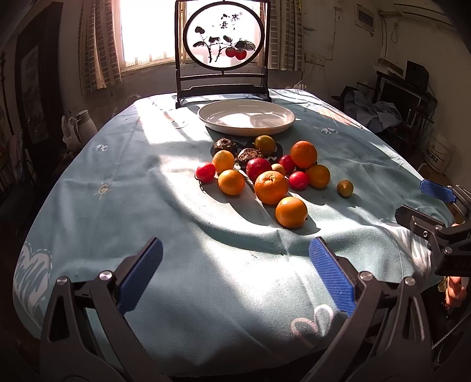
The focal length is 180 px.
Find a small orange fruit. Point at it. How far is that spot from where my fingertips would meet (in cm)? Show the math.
Where the fingertips would meet: pixel (235, 233), depth ≈ 13.1 cm
Small orange fruit: pixel (319, 174), depth ≈ 26.1 cm
Ahead = object depth - fingertip depth = 26.1 - 13.1 = 13.0 cm
Right of the fingertips ≈ 13.2 cm
Down from the fingertips ≈ -5.4 cm
Distance = sqrt(ahead^2 + right^2 + down^2) = sqrt(13.0^2 + 13.2^2 + (-5.4)^2) = 19.3 cm
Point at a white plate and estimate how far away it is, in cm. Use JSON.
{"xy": [234, 117], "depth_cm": 48.6}
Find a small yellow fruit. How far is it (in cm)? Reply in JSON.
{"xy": [344, 187], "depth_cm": 25.0}
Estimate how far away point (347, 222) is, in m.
0.210
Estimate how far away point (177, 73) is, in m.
0.551
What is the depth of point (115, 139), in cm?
39.4
